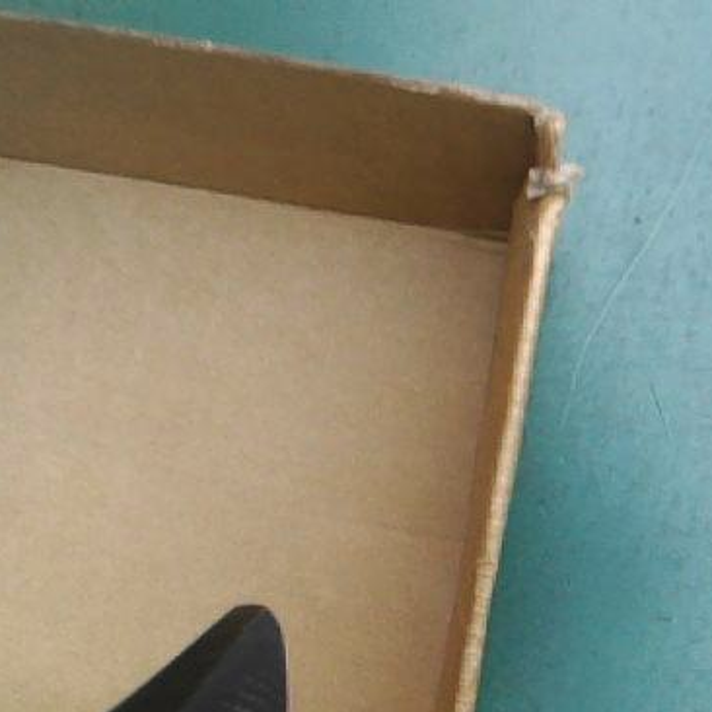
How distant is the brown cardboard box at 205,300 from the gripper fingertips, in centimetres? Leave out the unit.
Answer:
19.9
